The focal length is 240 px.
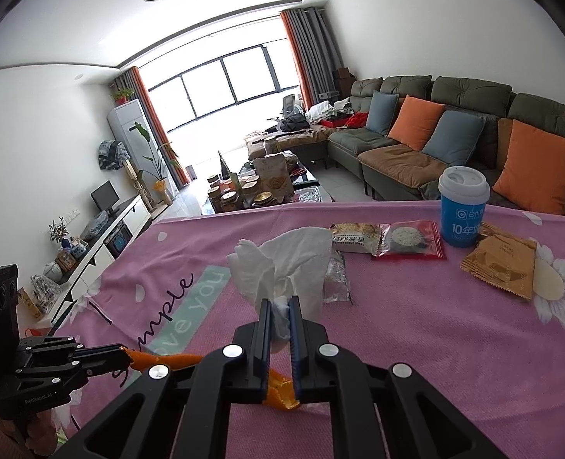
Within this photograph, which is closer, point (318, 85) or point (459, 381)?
point (459, 381)

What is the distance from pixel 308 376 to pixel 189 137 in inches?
203.80

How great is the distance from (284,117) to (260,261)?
3.411 meters

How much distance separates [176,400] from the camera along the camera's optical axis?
56mm

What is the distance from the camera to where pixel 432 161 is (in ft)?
3.759

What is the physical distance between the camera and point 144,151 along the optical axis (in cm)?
288.7

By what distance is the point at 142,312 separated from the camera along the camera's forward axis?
0.256 m

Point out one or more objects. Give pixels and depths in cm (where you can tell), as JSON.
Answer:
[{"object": "tissue", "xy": [287, 258], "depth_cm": 14.3}, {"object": "peel strip", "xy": [167, 360]}]

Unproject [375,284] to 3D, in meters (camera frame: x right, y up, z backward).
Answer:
(0.086, -0.050, -0.205)

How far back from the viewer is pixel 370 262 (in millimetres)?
230

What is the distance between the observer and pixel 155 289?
28.8 centimetres

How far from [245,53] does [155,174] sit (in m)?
3.021

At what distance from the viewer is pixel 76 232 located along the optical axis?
1.758m

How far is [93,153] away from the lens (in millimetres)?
2236

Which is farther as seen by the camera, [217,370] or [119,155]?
[119,155]

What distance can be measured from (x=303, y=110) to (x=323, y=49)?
109.8 centimetres

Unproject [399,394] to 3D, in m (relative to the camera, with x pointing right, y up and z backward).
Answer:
(0.034, -0.047, -0.050)

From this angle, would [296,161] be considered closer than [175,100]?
Yes
